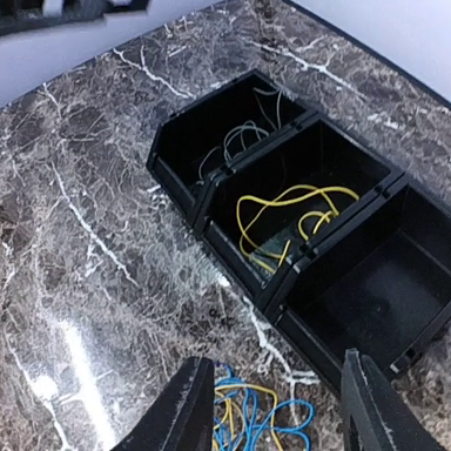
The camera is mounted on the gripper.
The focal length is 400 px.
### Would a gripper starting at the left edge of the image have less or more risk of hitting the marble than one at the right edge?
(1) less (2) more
(2)

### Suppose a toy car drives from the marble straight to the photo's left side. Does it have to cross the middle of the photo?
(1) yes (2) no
(2)

